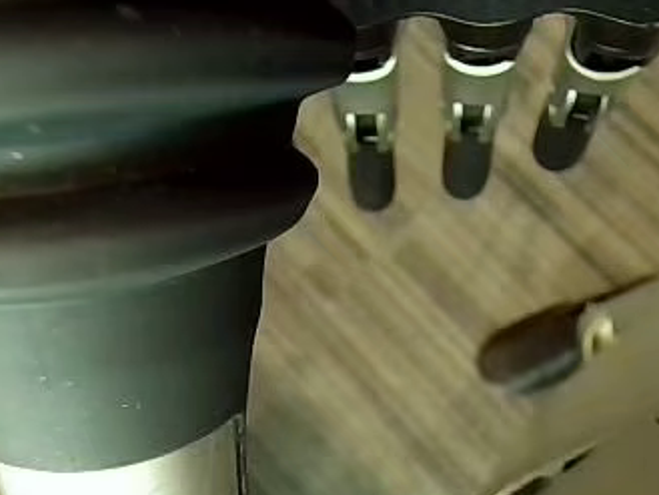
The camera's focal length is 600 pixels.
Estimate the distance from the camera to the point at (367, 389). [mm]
583 millimetres.
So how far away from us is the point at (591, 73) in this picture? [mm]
149 millimetres.
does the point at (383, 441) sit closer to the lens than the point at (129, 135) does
No.
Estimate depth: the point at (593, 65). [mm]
144 millimetres.
